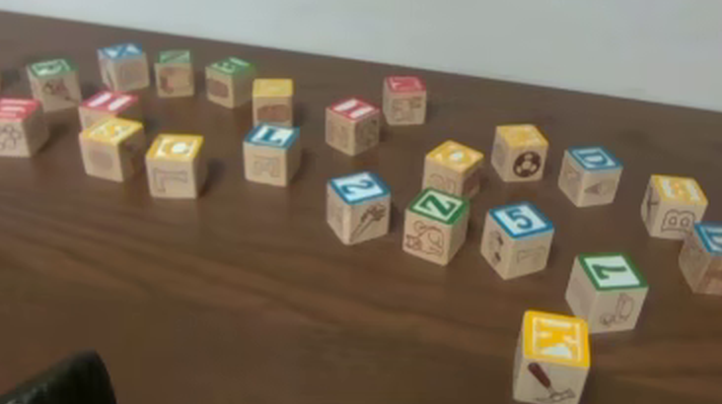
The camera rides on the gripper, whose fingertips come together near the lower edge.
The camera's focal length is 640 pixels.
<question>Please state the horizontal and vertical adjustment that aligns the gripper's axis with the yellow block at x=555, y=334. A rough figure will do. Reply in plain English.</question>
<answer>Move the gripper 62 mm to the right and 125 mm down.</answer>
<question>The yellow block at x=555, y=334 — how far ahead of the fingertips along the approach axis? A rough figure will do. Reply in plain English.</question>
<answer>About 167 mm, forward only.</answer>
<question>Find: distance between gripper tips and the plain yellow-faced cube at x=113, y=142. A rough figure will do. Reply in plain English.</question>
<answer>Approximately 373 mm.</answer>
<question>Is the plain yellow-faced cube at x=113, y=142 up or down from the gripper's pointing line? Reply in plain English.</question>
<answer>Go down.</answer>
